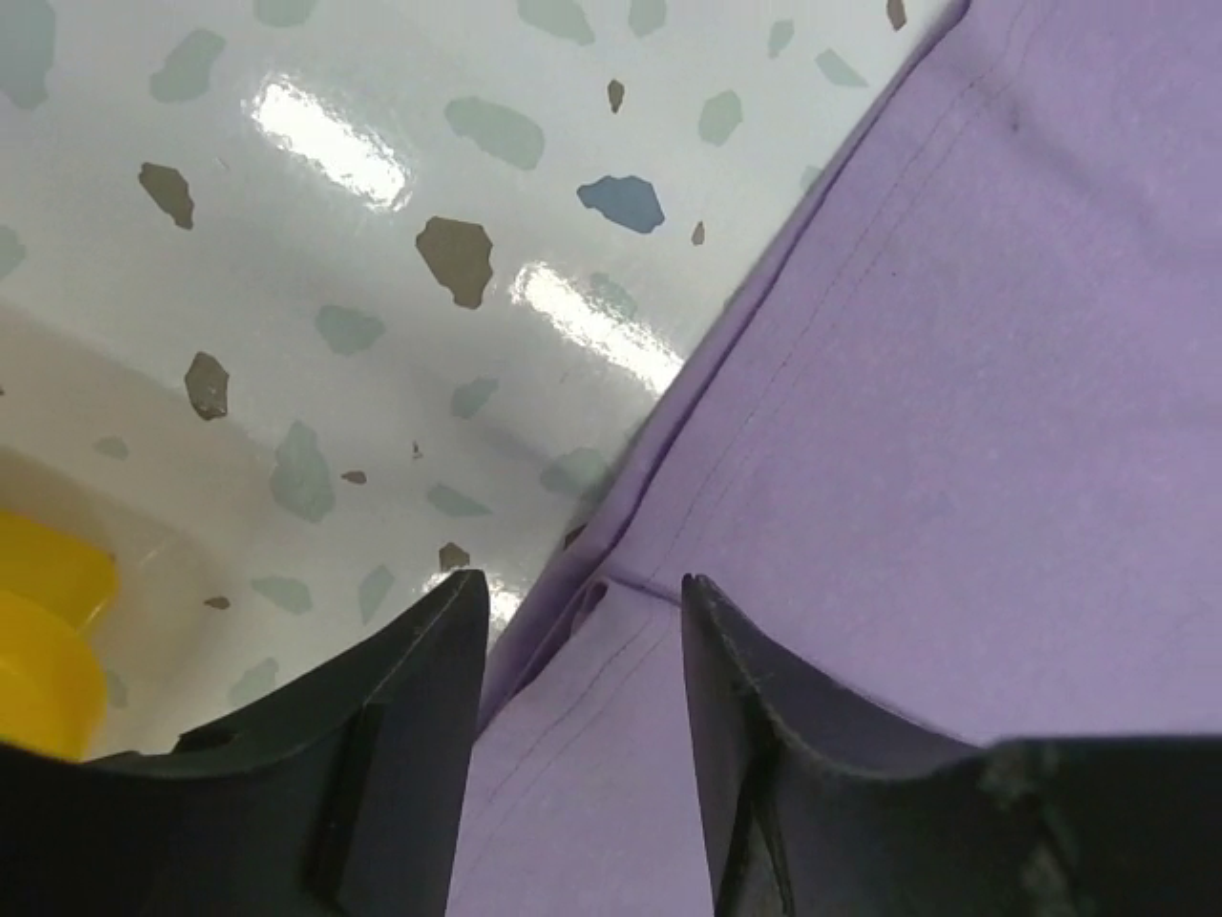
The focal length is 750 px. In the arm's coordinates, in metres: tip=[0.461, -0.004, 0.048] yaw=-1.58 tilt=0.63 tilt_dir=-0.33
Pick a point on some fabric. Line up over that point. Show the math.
Fabric: at (944, 463)
Where the gripper would land: (555, 531)
Offset right in the image: about 0.108 m
Offset up in the image: about 0.011 m
Image right, in the arm's axes = (cos(yaw), sin(yaw)) = (cos(-1.58), sin(-1.58)) = (-0.009, -1.000)
Image up, in the arm's axes = (-sin(yaw), cos(yaw)) = (1.000, -0.009)
Move = offset right * image right + offset up * image up = 0.108 * (-0.009, -1.000) + 0.011 * (1.000, -0.009) = (0.010, -0.108) m
Target = tip + move = (0.461, -0.004) + (0.010, -0.108) = (0.471, -0.112) m
Distance to move = sqrt(0.010^2 + (-0.108)^2) = 0.108 m
Lined up to begin with (within 0.02 m)? 0.108 >= 0.02, so no
